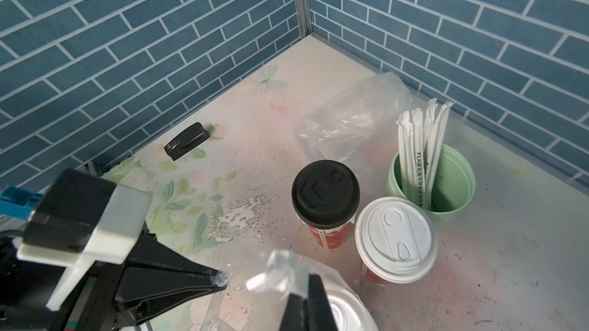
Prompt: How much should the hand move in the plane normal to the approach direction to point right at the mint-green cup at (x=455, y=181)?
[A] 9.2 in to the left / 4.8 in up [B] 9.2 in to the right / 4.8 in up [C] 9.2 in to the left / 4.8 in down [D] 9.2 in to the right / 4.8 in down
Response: D

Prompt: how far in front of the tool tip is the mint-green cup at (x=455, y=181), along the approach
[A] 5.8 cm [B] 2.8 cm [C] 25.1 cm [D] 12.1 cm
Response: C

